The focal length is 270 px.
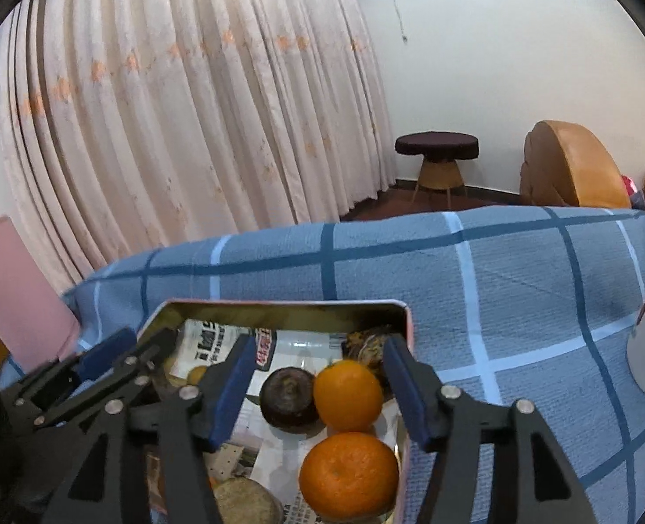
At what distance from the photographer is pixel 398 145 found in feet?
5.508

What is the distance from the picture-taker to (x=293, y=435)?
140 mm

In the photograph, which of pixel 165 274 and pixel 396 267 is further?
pixel 165 274

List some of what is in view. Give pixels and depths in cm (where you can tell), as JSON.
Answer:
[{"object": "larger orange", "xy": [349, 476], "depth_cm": 8.6}, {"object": "stool", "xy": [437, 155], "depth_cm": 160.6}, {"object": "orange-brown armchair", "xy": [567, 168]}, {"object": "dark round fruit", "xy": [287, 397], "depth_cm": 13.9}]

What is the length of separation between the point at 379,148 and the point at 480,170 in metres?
0.903

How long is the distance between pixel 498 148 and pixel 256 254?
7.640 ft

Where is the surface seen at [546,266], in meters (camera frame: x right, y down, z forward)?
(0.176, 0.001, 0.157)

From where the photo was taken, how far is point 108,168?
0.711 m

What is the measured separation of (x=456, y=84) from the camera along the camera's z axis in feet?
5.345

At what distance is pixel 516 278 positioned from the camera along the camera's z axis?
0.164m

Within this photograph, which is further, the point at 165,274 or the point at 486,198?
the point at 486,198

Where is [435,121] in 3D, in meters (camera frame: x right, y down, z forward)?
(0.962, -1.200, 1.924)

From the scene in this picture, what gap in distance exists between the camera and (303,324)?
18.9 cm

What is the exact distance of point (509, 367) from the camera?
0.462ft

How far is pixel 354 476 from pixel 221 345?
15.6 centimetres

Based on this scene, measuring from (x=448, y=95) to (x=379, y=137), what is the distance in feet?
2.378

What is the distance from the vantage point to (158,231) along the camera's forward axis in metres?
0.900

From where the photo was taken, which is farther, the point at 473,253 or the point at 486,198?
the point at 486,198
